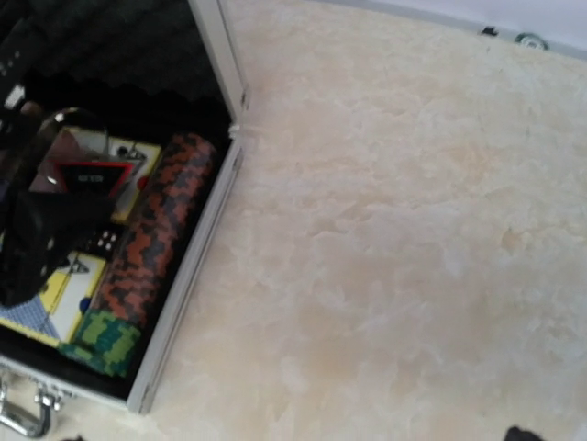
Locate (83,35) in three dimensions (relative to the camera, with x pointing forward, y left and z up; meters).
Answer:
(0.287, 0.138, 0.124)

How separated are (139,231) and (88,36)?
13.5cm

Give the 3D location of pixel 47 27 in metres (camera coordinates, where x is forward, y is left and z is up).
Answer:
(0.286, 0.166, 0.133)

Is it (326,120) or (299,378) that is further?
(326,120)

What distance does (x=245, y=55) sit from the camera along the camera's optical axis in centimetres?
42.7

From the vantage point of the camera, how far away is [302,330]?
30.3cm

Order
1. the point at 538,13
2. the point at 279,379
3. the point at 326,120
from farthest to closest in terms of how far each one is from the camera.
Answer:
the point at 538,13 > the point at 326,120 > the point at 279,379

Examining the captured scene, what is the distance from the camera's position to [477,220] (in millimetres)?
341

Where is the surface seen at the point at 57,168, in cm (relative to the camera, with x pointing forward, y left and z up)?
(30.5, 16.2, 3.6)

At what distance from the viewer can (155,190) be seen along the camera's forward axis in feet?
1.00

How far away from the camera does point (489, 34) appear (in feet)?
1.48

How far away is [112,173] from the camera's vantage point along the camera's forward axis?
0.31 meters

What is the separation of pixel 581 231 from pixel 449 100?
159 mm

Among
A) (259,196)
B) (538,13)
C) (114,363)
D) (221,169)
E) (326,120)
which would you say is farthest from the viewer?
(538,13)

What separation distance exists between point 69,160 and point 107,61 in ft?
0.27

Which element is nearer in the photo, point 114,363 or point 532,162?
point 114,363

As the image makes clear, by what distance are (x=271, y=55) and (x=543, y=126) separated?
25.8 cm

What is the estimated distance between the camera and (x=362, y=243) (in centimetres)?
33.3

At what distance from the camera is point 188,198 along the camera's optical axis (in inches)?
12.18

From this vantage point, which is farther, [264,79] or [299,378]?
[264,79]

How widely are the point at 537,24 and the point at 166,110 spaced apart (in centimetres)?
39.8

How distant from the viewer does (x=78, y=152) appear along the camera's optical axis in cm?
34.1

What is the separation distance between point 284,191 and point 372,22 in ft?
0.72
